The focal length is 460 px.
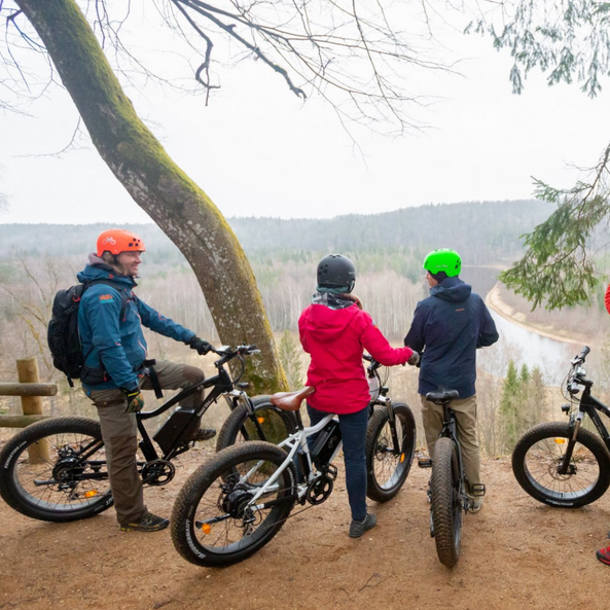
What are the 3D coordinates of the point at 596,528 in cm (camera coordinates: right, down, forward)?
(220, 169, 334)

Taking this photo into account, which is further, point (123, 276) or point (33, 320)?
point (33, 320)

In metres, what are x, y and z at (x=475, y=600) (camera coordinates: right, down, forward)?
(1.03, 1.77, 2.66)

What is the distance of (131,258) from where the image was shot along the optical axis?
3.46 metres

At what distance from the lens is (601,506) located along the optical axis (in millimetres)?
3630

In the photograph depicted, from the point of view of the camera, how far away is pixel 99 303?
318 centimetres

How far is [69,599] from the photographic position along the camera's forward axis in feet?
9.40

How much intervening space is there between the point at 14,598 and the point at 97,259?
2.25 m

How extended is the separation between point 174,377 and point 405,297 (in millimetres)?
33408

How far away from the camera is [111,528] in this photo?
3640 mm

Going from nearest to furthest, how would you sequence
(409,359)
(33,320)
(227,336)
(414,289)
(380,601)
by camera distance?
(380,601) < (409,359) < (227,336) < (33,320) < (414,289)

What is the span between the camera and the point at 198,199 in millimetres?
4446

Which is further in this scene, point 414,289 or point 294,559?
point 414,289

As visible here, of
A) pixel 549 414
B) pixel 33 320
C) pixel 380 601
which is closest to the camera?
pixel 380 601

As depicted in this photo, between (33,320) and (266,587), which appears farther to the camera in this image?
(33,320)

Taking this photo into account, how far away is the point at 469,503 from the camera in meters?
3.38

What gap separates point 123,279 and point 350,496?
2.31 metres

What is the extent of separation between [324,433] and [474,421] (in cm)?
120

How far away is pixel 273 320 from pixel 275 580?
33.7m

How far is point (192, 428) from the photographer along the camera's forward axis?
377 centimetres

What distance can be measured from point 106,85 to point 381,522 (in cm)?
467

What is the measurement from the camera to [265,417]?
424 cm

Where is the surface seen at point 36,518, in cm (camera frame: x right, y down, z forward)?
(-218, 174, 374)
